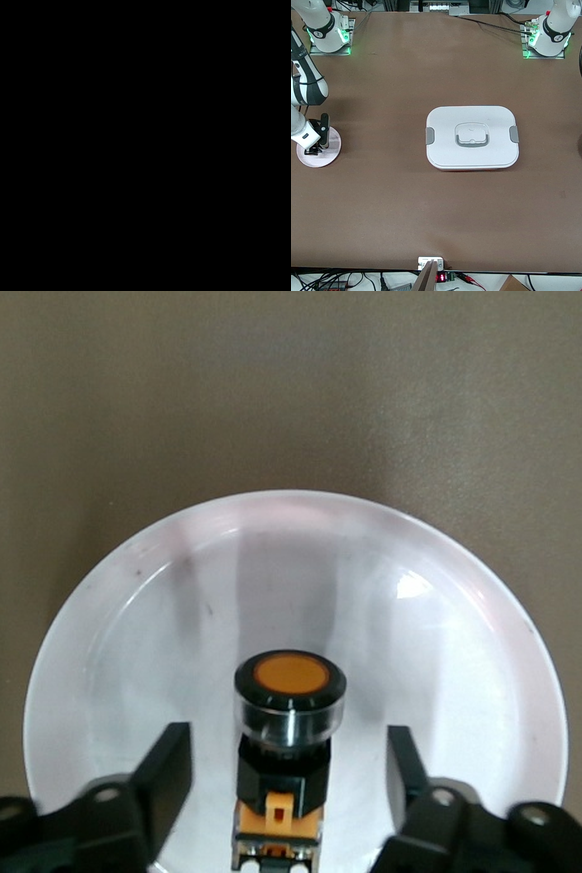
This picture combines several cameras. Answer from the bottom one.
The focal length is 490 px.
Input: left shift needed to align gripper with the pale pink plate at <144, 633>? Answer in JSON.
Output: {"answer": true}
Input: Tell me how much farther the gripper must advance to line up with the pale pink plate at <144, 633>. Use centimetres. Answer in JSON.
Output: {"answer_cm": 1.4}
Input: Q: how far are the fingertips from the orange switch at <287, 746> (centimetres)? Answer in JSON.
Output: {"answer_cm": 2.5}
